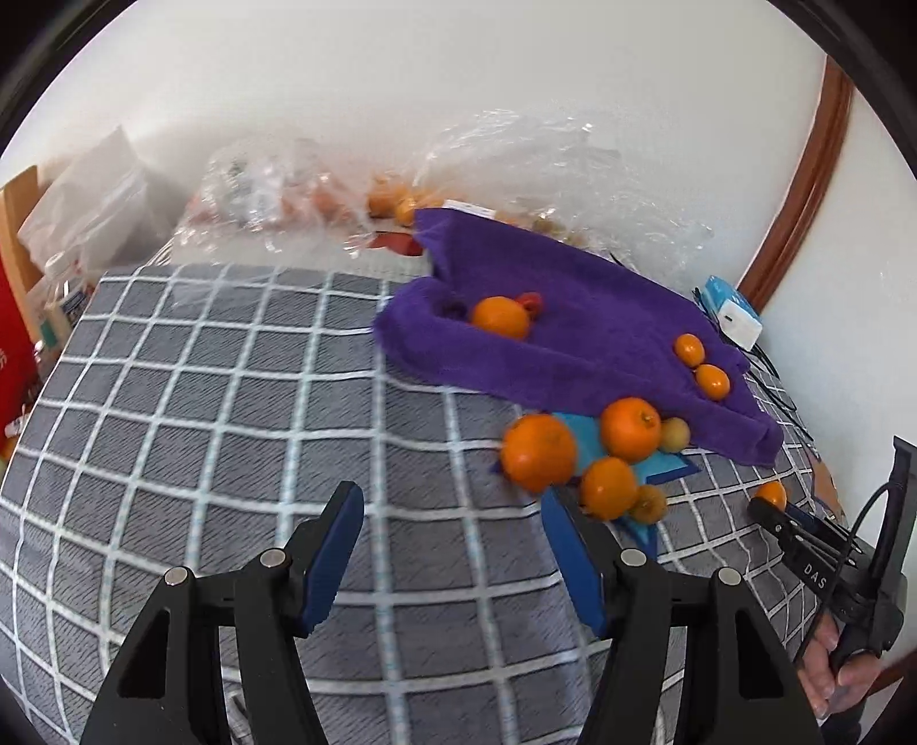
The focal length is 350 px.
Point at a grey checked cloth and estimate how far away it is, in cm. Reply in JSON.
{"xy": [186, 433], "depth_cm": 14.1}
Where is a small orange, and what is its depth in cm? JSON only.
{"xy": [609, 482], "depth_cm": 16.3}
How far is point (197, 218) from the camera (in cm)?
20.2
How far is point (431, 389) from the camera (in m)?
0.204
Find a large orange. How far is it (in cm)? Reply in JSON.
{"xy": [539, 446], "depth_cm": 16.2}
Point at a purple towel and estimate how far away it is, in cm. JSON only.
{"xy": [603, 337], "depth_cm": 28.6}
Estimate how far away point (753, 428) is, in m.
0.222
